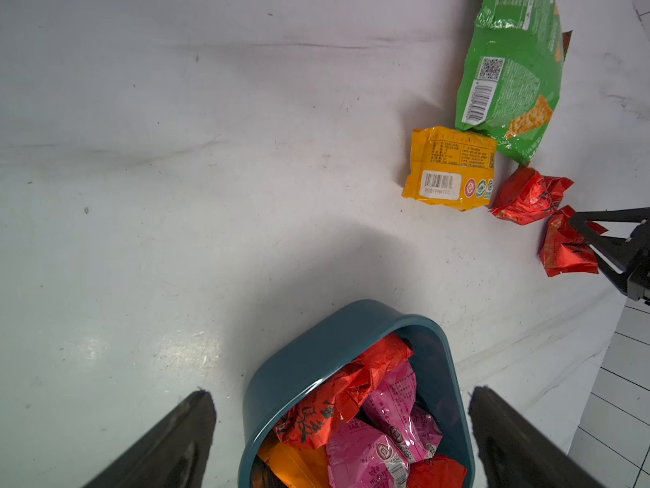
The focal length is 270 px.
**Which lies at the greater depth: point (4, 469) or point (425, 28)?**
Point (425, 28)

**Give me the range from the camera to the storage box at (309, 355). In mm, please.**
184 mm

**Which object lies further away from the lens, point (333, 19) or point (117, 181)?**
Point (333, 19)

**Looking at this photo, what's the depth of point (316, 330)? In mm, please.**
212 mm

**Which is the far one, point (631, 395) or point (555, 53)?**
Point (631, 395)

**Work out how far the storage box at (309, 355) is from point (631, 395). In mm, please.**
755 mm

